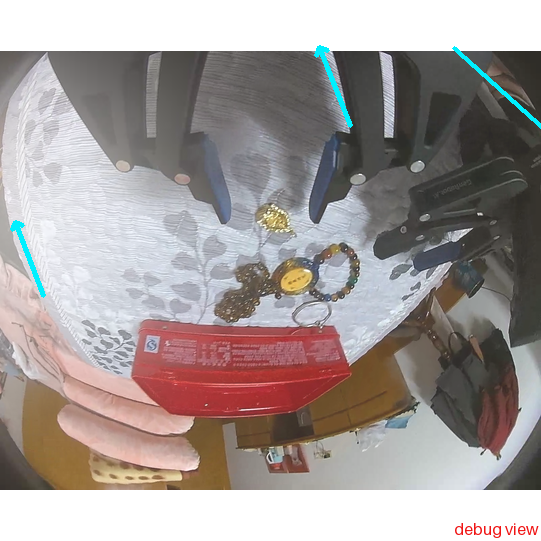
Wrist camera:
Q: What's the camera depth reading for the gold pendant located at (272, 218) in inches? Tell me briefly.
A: Its depth is about 5.4 inches.
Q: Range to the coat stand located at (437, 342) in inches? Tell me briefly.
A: Roughly 41.2 inches from the viewpoint.
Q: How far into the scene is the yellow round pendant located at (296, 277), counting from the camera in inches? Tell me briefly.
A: Its depth is about 6.8 inches.
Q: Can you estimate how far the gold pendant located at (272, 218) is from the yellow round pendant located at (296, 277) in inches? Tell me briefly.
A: Looks like 2.3 inches.
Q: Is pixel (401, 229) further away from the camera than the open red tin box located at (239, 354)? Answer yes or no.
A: No.
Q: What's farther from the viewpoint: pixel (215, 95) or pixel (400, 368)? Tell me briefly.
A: Pixel (400, 368), it's more distant.
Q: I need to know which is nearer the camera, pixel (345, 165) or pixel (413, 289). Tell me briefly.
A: Going with pixel (345, 165).
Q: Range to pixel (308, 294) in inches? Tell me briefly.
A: Roughly 8.0 inches from the viewpoint.
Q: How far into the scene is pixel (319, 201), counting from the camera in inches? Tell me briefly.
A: 3.7 inches.
